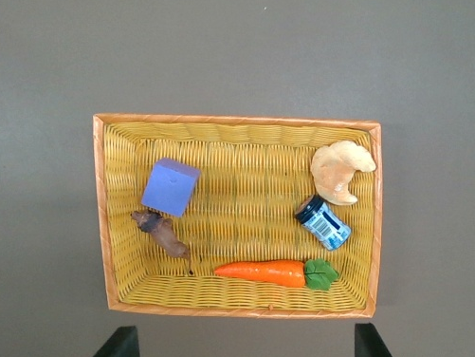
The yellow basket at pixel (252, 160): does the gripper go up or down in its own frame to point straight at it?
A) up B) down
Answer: A) up
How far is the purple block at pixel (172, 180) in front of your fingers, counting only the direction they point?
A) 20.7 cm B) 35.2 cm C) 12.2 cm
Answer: B) 35.2 cm
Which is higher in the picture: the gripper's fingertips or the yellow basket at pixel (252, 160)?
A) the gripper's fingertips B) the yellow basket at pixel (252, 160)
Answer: B) the yellow basket at pixel (252, 160)
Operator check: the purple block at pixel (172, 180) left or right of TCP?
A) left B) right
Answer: A) left
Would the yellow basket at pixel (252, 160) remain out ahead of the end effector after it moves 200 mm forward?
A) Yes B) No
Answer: A) Yes
